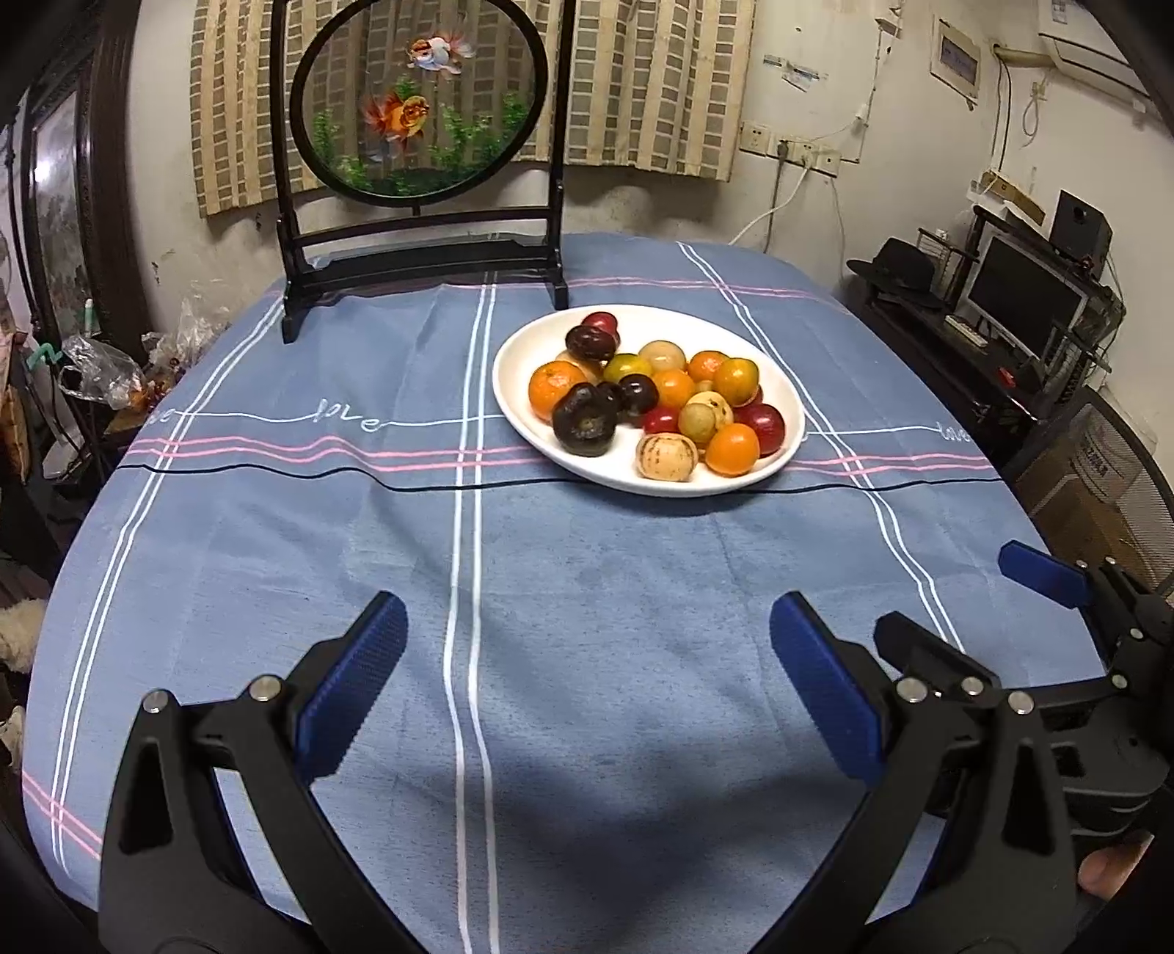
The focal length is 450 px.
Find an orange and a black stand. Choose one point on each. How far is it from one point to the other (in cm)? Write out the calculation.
Orange: pixel (552, 379), depth ~ 32.0 cm
Black stand: pixel (523, 256), depth ~ 52.3 cm
Gap in the image plane ~ 20.9 cm
Depth gap = 52.3 - 32.0 = 20.3 cm
Distance = sqrt(gap in the image plane**2 + depth gap**2) = sqrt(20.9**2 + 20.3**2) = 29.1 cm
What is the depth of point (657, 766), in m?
0.178
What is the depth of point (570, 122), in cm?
81.5
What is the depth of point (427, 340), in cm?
42.2
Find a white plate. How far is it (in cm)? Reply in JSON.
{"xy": [536, 343], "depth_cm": 39.7}
